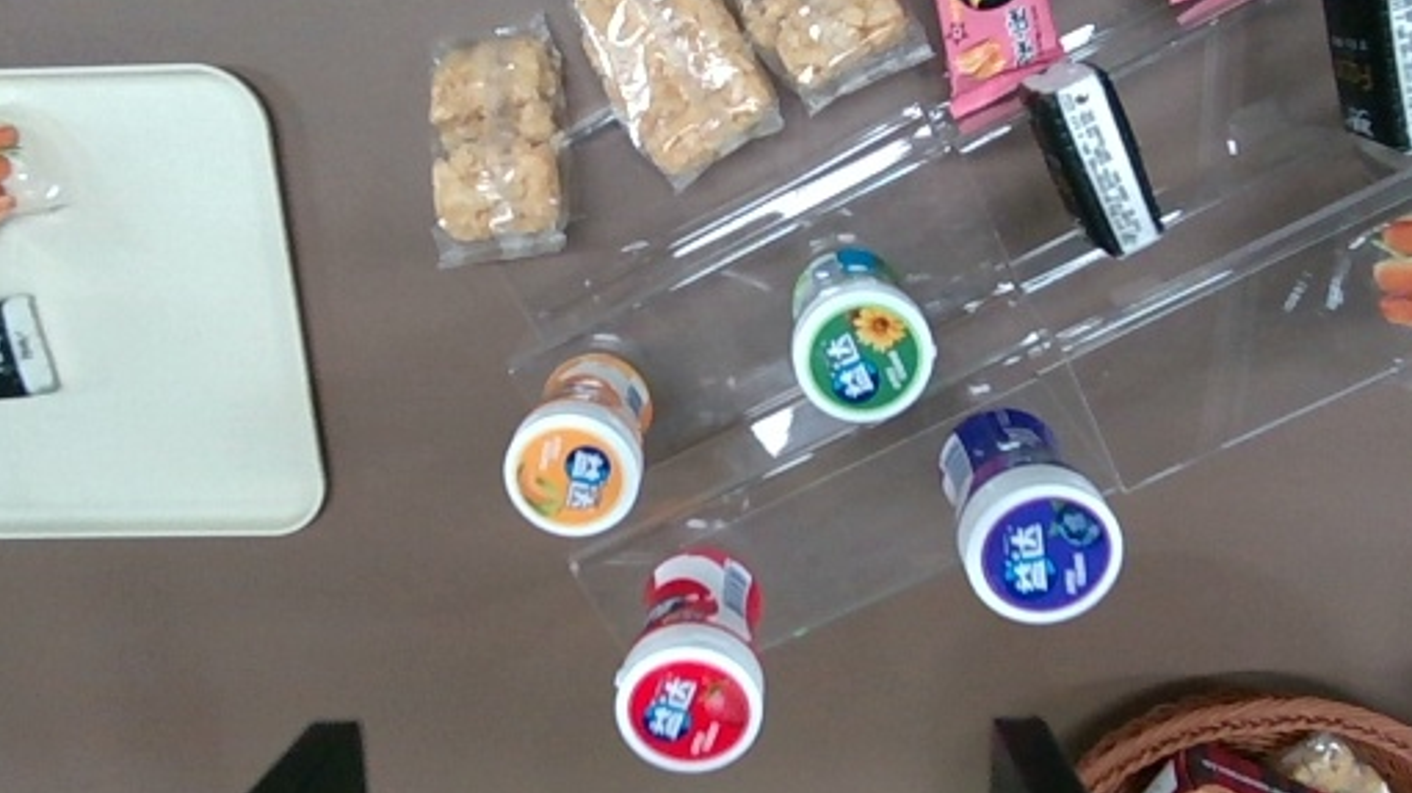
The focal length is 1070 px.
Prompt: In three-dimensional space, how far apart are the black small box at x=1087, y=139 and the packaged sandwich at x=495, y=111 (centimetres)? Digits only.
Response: 27.7

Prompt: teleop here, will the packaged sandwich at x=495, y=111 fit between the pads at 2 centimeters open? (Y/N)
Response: N

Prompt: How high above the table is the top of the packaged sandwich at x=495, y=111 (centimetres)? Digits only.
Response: 5.6

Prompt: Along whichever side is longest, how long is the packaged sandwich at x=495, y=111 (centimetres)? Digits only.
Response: 11.4

